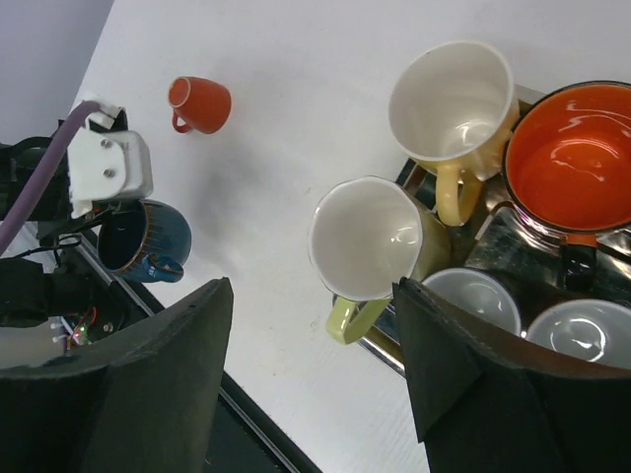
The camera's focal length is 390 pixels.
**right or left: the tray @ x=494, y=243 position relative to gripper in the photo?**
right

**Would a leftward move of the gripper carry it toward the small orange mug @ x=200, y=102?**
yes

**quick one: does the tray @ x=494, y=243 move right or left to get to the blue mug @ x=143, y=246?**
left

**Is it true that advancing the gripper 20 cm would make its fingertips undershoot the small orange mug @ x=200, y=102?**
yes

